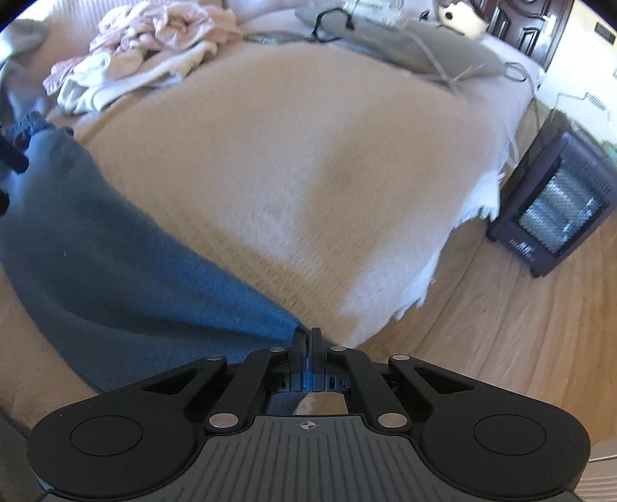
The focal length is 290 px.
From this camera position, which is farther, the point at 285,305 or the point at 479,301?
the point at 479,301

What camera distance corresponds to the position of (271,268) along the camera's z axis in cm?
17.8

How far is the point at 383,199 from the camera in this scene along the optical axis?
21.3 cm

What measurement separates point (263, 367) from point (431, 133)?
28.6 centimetres

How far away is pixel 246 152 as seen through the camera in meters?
0.22

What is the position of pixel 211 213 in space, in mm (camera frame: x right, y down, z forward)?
(-69, -37, 190)

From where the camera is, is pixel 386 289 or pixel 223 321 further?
pixel 386 289

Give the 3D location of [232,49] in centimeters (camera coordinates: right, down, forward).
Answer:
(-12.3, -34.3, 34.5)

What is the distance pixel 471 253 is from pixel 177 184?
0.75 meters

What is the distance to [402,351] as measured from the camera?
1.839 feet

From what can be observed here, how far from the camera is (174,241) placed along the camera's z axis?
0.17m

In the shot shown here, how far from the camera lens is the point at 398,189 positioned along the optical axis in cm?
22.1

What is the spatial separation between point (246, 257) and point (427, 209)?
16.4cm

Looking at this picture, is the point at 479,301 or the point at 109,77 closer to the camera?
the point at 109,77

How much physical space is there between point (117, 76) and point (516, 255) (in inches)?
39.87

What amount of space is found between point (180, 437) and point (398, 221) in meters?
0.21

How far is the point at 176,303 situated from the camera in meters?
0.14

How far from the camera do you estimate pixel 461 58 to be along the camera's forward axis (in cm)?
34.1

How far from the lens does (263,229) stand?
7.38 inches

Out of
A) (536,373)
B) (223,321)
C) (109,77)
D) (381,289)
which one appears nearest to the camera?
(223,321)

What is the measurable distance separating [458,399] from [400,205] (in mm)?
181

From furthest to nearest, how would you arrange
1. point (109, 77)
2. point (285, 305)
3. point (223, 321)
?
1. point (109, 77)
2. point (285, 305)
3. point (223, 321)

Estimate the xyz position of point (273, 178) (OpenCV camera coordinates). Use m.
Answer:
(-0.027, -0.066, 0.205)
